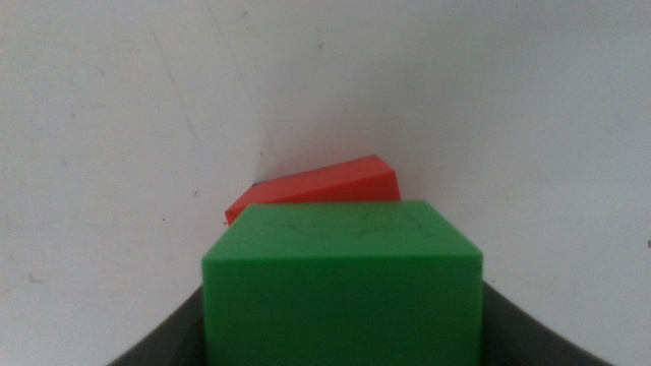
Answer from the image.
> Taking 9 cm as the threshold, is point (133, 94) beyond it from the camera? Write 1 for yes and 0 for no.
1
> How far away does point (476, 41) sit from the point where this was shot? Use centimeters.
Approximately 16.4 cm.
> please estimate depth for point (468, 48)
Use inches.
Approximately 6.5 in.
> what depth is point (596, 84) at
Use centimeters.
Approximately 16.6 cm.
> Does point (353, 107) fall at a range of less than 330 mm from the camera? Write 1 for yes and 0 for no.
1
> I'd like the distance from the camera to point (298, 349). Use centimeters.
Approximately 9.4 cm.
